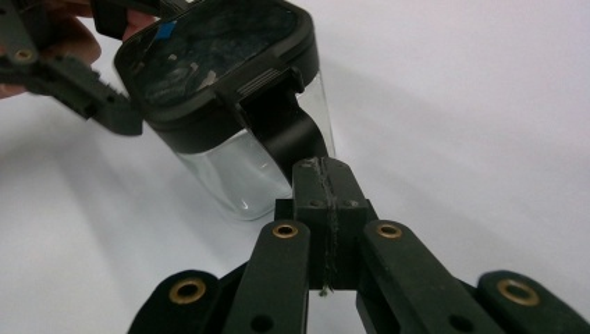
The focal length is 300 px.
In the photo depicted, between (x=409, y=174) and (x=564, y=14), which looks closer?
(x=409, y=174)

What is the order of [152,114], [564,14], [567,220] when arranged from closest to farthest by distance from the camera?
[152,114]
[567,220]
[564,14]

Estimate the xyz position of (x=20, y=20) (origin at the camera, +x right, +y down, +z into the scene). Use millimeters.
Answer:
(-117, -62, 128)

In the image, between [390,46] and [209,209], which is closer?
[209,209]

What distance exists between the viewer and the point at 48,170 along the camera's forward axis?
24.0 cm

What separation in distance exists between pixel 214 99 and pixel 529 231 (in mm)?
143

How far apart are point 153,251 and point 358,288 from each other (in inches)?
5.42

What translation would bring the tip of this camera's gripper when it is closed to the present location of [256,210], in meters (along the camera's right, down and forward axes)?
(-0.029, 0.017, 0.051)

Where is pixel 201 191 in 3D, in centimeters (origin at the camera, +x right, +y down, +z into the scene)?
(-5.9, 1.6, 19.0)

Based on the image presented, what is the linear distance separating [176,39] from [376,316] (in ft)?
0.42

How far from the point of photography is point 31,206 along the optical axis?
8.67 inches

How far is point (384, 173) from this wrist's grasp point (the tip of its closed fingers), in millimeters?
67

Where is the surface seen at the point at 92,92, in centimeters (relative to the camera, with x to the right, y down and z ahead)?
(-8.3, -3.0, 12.4)

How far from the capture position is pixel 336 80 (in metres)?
0.22

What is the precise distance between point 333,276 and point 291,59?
77 mm

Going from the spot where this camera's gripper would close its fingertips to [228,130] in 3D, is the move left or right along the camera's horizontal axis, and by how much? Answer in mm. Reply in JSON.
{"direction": "left", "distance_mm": 33}

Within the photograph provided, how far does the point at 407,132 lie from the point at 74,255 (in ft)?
0.71

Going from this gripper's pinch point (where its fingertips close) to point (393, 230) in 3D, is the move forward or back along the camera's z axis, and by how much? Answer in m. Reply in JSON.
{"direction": "back", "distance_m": 0.040}

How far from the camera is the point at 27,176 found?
242mm

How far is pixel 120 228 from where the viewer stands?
189 mm

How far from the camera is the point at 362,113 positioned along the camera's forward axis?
0.639ft

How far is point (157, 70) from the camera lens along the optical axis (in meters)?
0.12

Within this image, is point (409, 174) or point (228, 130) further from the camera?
point (409, 174)

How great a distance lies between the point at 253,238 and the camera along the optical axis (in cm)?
16.3

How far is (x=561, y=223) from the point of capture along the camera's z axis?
0.429 ft

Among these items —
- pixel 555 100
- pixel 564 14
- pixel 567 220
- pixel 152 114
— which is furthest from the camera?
pixel 564 14

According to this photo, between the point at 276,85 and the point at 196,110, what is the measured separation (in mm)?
29
